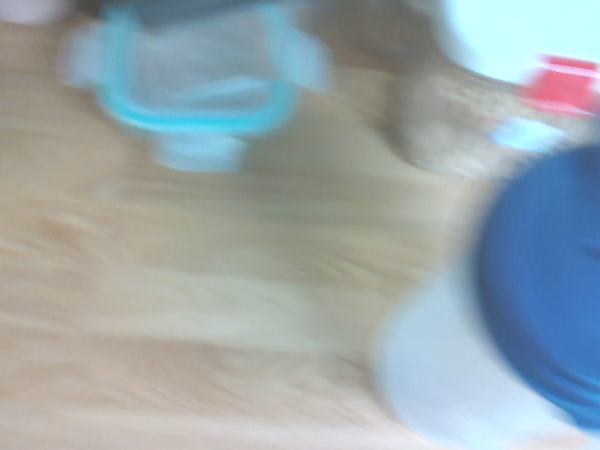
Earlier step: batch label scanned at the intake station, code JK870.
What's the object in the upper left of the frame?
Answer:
Clear food container with clip-on lid
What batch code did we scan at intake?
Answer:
The batch code scanned at intake was JK870.
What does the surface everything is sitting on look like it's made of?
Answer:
Light wood or wood-look laminate
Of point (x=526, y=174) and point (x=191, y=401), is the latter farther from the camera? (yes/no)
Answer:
Yes
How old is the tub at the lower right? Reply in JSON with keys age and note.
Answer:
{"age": null, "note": "can't tell the age from a photo"}
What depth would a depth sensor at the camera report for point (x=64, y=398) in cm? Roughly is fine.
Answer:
Roughly 42 centimeters
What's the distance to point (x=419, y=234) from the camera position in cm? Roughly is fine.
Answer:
Roughly 50 centimeters
